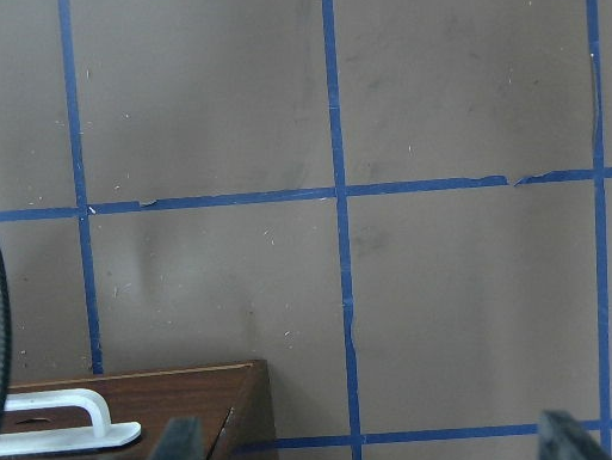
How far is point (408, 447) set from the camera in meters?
0.531

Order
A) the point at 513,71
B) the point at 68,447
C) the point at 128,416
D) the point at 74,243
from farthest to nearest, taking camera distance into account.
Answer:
1. the point at 74,243
2. the point at 513,71
3. the point at 128,416
4. the point at 68,447

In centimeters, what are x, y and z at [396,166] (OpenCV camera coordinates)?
(8.4, -5.9, 51.0)

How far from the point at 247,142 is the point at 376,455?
0.323 m

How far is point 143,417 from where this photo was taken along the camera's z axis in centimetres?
43.9

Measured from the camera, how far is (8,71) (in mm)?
523

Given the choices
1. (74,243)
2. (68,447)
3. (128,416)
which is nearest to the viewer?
(68,447)

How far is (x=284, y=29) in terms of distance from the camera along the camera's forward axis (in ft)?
1.658

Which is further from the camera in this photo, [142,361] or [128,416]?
[142,361]

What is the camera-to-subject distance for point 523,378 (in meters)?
0.519

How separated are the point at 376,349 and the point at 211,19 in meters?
0.342

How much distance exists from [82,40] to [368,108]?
0.270 metres

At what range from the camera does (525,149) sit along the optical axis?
50.2cm

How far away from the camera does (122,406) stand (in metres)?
0.465

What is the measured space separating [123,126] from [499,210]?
358mm

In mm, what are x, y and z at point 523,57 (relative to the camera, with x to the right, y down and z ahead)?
(197, -156, 496)

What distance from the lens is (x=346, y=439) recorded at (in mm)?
533

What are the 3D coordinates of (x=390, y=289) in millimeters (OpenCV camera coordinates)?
(80, 56, 520)

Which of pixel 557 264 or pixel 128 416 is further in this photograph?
pixel 557 264

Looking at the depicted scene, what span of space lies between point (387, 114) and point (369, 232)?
0.110 meters

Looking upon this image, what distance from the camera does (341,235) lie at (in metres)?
0.518

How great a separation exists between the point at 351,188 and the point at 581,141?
0.705 ft

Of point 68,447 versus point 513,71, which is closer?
point 68,447
